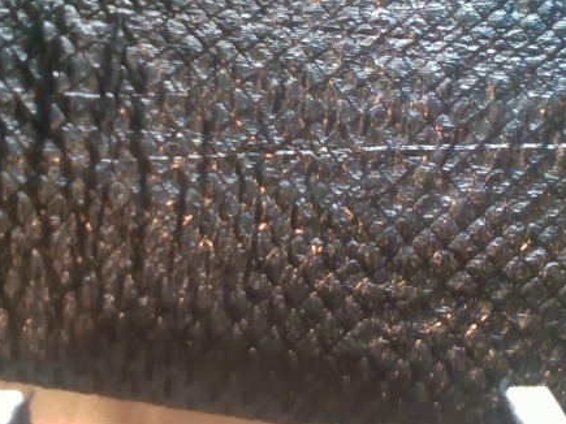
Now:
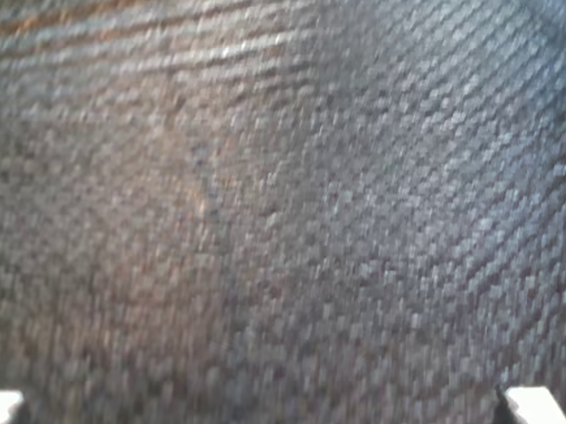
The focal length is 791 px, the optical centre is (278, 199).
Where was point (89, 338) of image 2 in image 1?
out of view
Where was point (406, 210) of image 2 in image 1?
out of view
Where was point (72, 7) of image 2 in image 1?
out of view
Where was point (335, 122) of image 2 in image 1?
out of view
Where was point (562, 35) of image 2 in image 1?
out of view
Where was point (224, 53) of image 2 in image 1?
out of view
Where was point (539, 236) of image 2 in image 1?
out of view
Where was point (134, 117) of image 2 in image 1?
out of view
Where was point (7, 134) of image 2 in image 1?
out of view
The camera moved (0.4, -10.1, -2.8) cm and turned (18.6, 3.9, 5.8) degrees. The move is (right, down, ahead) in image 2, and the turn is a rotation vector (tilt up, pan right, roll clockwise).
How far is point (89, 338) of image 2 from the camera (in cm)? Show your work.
Same point in image 1: out of view, so can't triangulate
Depth by eye ≈ 35.5 cm
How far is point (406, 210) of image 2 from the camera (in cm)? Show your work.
Same point in image 1: out of view, so can't triangulate
Depth by eye ≈ 41.1 cm
